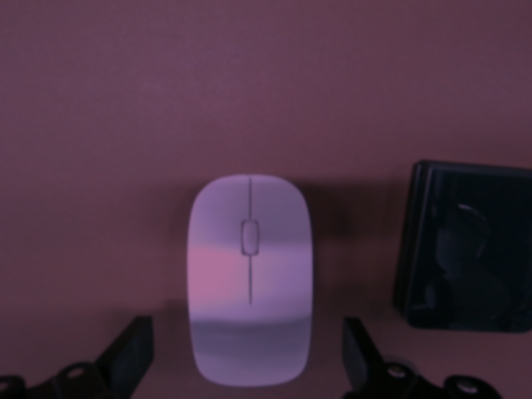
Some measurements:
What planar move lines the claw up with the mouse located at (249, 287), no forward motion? right by 0.001m, then up by 0.023m
